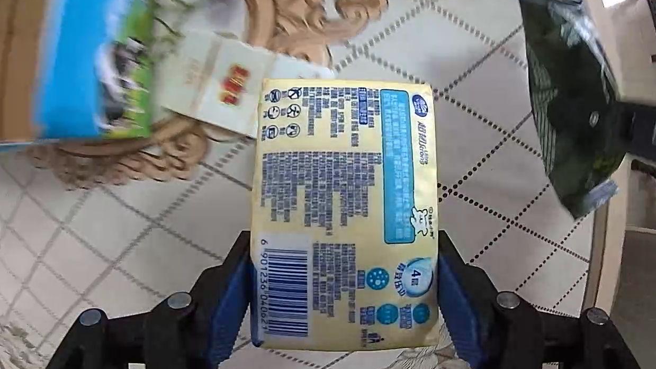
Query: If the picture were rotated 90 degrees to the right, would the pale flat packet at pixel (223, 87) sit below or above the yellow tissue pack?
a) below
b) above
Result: b
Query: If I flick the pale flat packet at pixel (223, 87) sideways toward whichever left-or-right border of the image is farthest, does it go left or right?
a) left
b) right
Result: b
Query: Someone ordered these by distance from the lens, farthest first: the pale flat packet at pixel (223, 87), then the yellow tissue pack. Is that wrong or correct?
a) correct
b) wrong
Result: a
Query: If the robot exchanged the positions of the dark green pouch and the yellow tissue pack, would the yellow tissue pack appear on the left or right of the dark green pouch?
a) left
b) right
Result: b
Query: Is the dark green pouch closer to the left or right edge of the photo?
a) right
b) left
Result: a
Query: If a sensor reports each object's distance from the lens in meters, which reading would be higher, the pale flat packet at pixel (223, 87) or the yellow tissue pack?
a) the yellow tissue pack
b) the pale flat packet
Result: b
